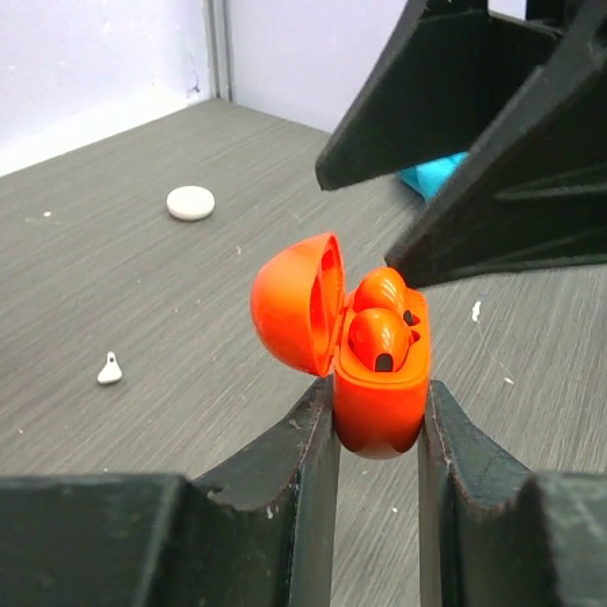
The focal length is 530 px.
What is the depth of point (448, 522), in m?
0.07
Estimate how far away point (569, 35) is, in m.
0.13
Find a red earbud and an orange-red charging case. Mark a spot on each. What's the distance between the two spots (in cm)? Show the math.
Red earbud: pixel (379, 336), depth ~ 10.7 cm
Orange-red charging case: pixel (302, 306), depth ~ 10.2 cm
Difference across the image ~ 1.6 cm
Depth difference = 10.7 - 10.2 = 0.5 cm
Total distance = sqrt(difference across the image**2 + depth difference**2) = sqrt(1.6**2 + 0.5**2) = 1.7 cm
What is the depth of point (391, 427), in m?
0.11
